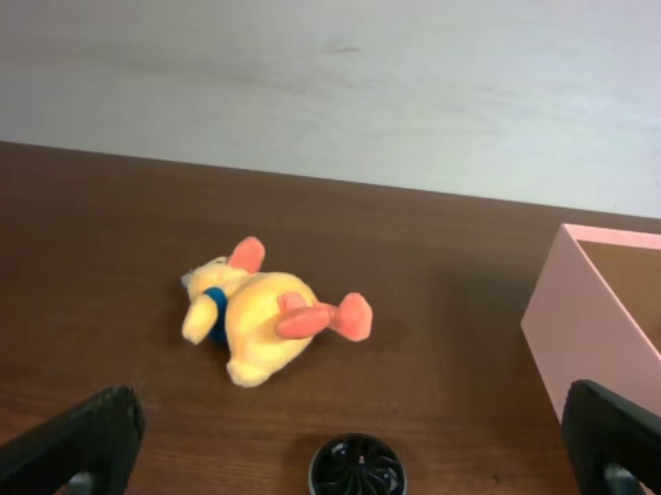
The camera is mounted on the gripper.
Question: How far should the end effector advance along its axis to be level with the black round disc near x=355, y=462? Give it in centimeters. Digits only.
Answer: 9.6

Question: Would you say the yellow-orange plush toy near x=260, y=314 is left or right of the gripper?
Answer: left

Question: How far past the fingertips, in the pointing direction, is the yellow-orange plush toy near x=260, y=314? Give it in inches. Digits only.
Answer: 6.9

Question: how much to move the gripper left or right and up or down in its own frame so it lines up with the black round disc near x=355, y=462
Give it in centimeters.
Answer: right by 0.3 / down by 13.9

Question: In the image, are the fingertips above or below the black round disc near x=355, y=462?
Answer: above

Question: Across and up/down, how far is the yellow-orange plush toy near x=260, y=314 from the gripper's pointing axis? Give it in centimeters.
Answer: left by 5.9 / down by 9.6

